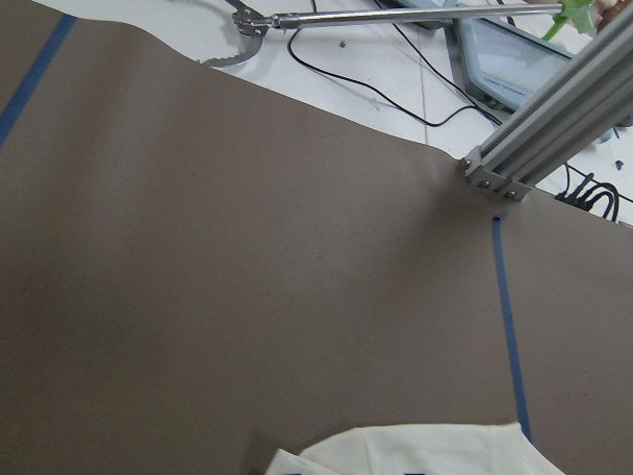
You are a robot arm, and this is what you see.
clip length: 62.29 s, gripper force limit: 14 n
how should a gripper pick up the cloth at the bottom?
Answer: pinch a loose fold gently
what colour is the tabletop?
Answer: the tabletop is brown.
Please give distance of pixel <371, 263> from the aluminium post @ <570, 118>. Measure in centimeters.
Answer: 20.7 centimeters.
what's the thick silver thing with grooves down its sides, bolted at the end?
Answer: a metal frame post
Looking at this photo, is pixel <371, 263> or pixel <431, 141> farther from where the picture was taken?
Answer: Pixel <431, 141>.
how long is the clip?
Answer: the clip is 62.29 s long.
